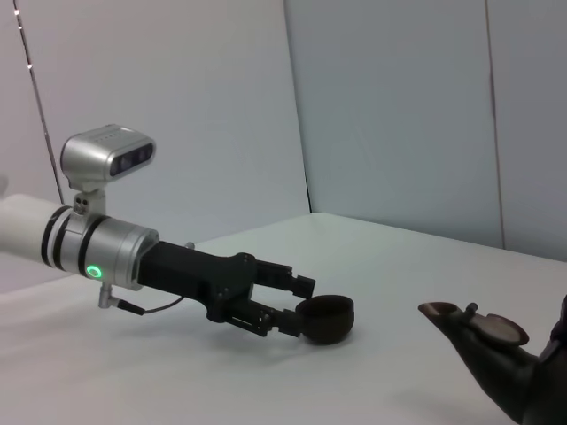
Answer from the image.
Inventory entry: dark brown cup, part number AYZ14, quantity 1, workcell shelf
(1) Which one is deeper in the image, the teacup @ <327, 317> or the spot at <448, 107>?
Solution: The spot at <448, 107>.
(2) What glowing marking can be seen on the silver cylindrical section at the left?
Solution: It has a small glowing green ring.
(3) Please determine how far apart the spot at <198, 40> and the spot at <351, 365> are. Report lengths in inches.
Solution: Just about 23 inches.
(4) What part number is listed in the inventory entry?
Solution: The part number listed is AYZ14.
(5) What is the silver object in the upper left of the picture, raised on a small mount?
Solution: A camera
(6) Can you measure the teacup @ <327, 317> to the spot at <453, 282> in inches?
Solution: The distance is about 7 inches.
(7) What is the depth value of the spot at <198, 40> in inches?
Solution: I'd estimate 32 inches.
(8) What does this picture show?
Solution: A robot arm with a black gripper reaches toward a small dark brown cup on a white surface, with pale panels behind it and part of a black object at the lower right.
